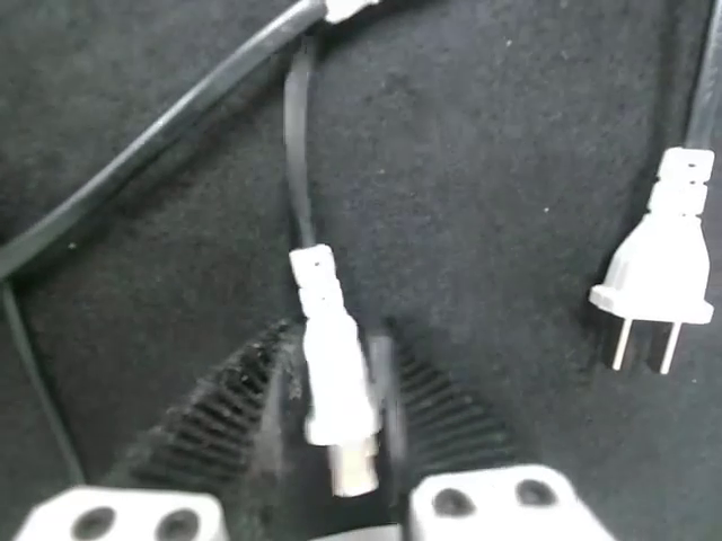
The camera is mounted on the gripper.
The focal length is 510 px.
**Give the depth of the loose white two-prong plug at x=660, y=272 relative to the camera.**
~118 mm

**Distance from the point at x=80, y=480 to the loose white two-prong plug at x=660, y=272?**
~143 mm

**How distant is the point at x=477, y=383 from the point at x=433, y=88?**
~71 mm

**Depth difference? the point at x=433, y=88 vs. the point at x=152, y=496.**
~38 mm

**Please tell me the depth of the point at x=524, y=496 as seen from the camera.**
~76 mm

